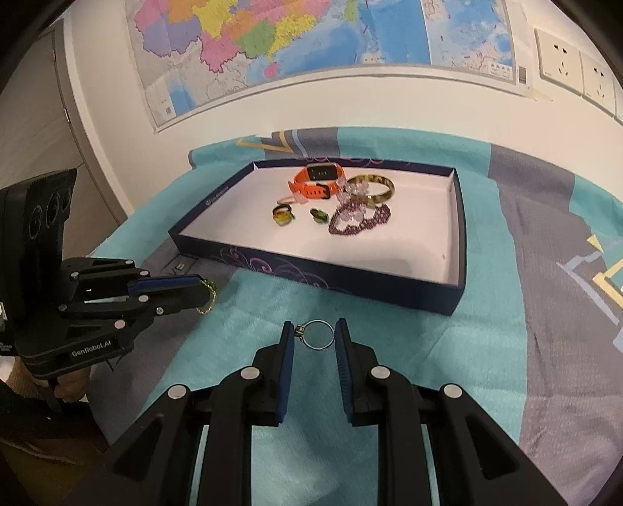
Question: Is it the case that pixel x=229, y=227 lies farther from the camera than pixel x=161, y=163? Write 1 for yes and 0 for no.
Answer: 0

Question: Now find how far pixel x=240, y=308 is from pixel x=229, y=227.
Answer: around 5 inches

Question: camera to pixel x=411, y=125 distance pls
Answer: around 13 inches

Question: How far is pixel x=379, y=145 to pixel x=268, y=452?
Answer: around 16 inches

